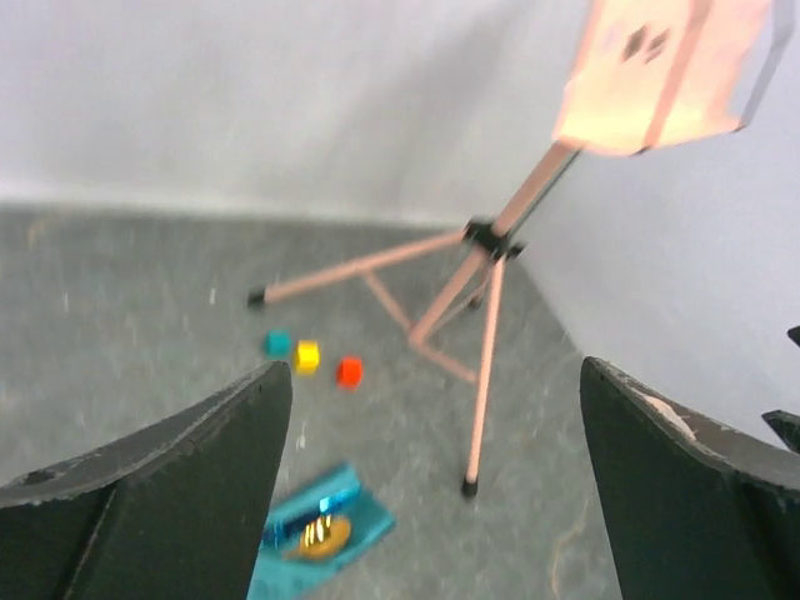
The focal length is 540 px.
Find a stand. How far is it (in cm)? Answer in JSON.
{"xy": [488, 236], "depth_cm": 62.0}
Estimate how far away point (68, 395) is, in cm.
53.3
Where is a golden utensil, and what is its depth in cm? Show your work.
Pixel: (326, 534)
Opposite edges: (304, 528), (338, 552)
Size in the image = √((338 − 304)² + (552 − 528)²) = 42 px
True size ≈ 4.2 cm
Depth = focal length × true size / size in the image = 540 × 4.2 / 42 = 54.0 cm
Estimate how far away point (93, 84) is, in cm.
59.7
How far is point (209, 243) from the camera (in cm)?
74.7
